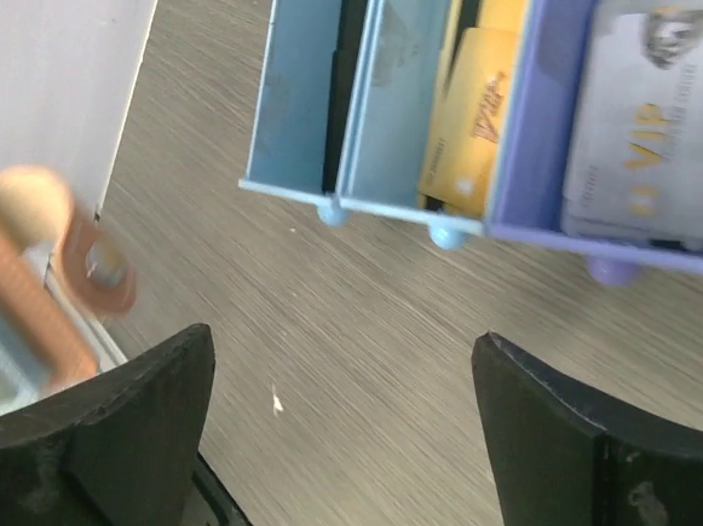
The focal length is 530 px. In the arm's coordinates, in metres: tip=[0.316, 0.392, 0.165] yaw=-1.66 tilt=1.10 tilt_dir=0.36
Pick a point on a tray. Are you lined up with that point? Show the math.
Tray: pixel (539, 123)
Spot straight below the gripper: (535, 327)
Gap right in the image ≈ 0.025 m
Gap up in the image ≈ 0.083 m
Image right, in the arm's axes = (cos(yaw), sin(yaw)) = (cos(-1.66), sin(-1.66)) = (-0.089, -0.996)
Image up, in the arm's axes = (-sin(yaw), cos(yaw)) = (0.996, -0.089)
Move = gap right × image right + gap up × image up = 0.025 × (-0.089, -0.996) + 0.083 × (0.996, -0.089) = (0.080, -0.032) m
Target = tip + move = (0.316, 0.392) + (0.080, -0.032) = (0.396, 0.360) m
Length of the move = √(0.080² + (-0.032)²) = 0.086 m
Lined up (within 0.02 m)? 0.086 ≥ 0.02, so no
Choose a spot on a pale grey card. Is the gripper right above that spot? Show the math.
Pale grey card: pixel (660, 123)
Spot straight below the gripper: (535, 327)
Gap right in the image ≈ 0.061 m
Gap up in the image ≈ 0.084 m
Image right, in the arm's axes = (cos(yaw), sin(yaw)) = (cos(-1.66), sin(-1.66)) = (-0.089, -0.996)
Image up, in the arm's axes = (-sin(yaw), cos(yaw)) = (0.996, -0.089)
Move = gap right × image right + gap up × image up = 0.061 × (-0.089, -0.996) + 0.084 × (0.996, -0.089) = (0.078, -0.068) m
Target = tip + move = (0.316, 0.392) + (0.078, -0.068) = (0.394, 0.324) m
Length of the move = √(0.078² + (-0.068)²) = 0.103 m
Lined up (within 0.02 m)? 0.103 ≥ 0.02, so no
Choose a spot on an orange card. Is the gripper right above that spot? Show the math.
Orange card: pixel (466, 111)
Spot straight below the gripper: (535, 327)
Gap right in the image ≈ -0.023 m
Gap up in the image ≈ 0.108 m
Image right, in the arm's axes = (cos(yaw), sin(yaw)) = (cos(-1.66), sin(-1.66)) = (-0.089, -0.996)
Image up, in the arm's axes = (-sin(yaw), cos(yaw)) = (0.996, -0.089)
Move = gap right × image right + gap up × image up = -0.023 × (-0.089, -0.996) + 0.108 × (0.996, -0.089) = (0.110, 0.013) m
Target = tip + move = (0.316, 0.392) + (0.110, 0.013) = (0.426, 0.405) m
Length of the move = √(0.110² + 0.013²) = 0.111 m
Lined up (within 0.02 m)? 0.111 ≥ 0.02, so no
